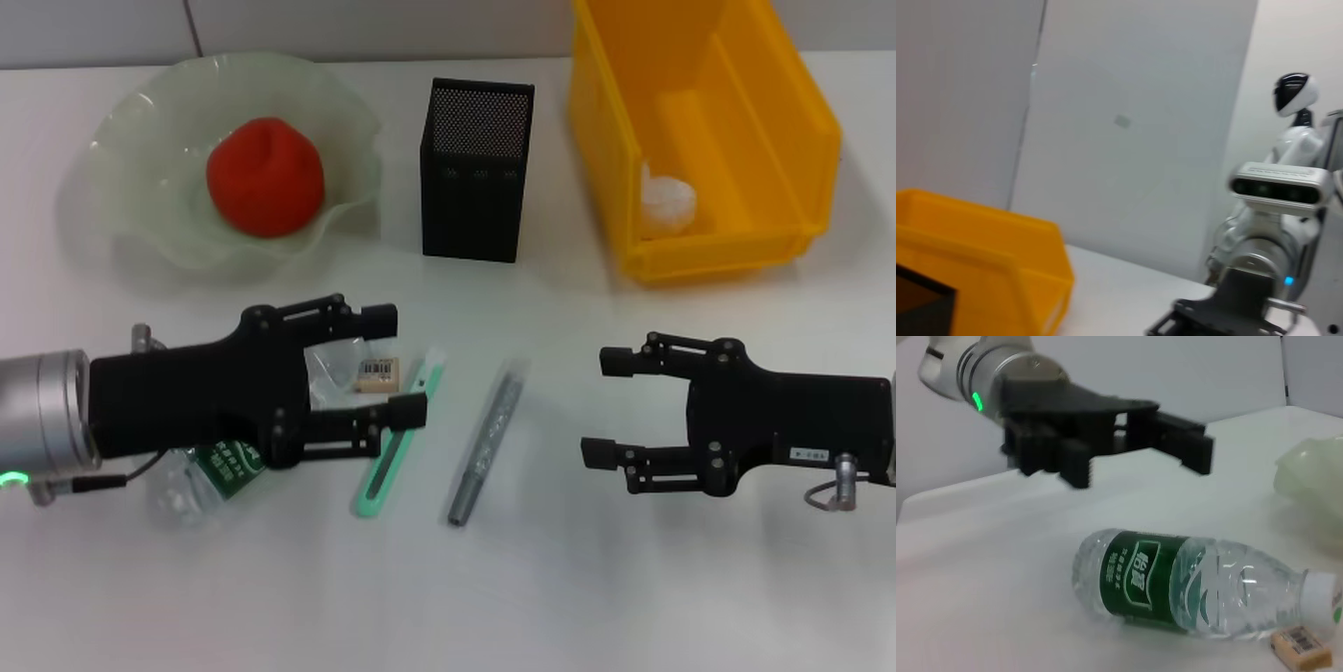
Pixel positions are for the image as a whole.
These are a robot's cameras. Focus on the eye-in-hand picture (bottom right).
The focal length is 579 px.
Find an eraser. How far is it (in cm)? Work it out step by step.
Location: (1301, 645)
Edge pixels: (1272, 649), (1330, 649)
Apparent size = 1330 - 1272 = 58 px
True size ~ 3.4 cm
Depth = focal length * true size / apparent size = 579 * 3.4 / 58 = 33.9 cm
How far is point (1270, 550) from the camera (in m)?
0.480
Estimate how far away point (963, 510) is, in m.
0.697
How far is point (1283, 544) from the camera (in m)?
0.488
